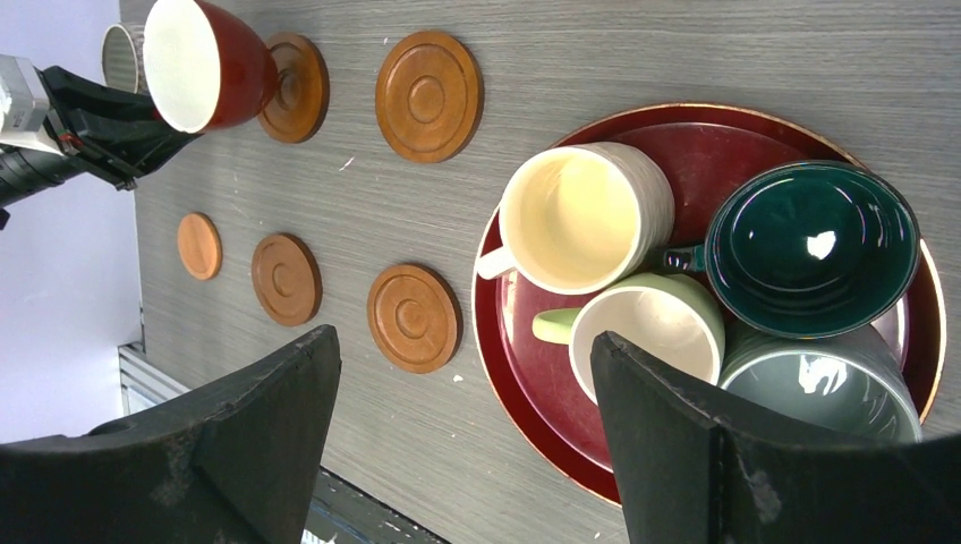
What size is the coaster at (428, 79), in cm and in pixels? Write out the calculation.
Physical span: about 10.8 cm
Edge pixels: (430, 31), (430, 162)
Apparent span = 162 - 31 = 131 px
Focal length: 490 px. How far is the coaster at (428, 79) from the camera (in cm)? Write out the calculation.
Distance from the camera = focal length * physical span / apparent span = 490 * 10.8 / 131 = 40.4 cm
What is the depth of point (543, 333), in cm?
31.8
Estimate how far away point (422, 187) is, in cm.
45.5
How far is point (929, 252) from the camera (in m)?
0.282
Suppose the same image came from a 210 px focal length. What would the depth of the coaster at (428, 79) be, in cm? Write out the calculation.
Distance from the camera = focal length * physical span / apparent span = 210 * 10.8 / 131 = 17.3 cm
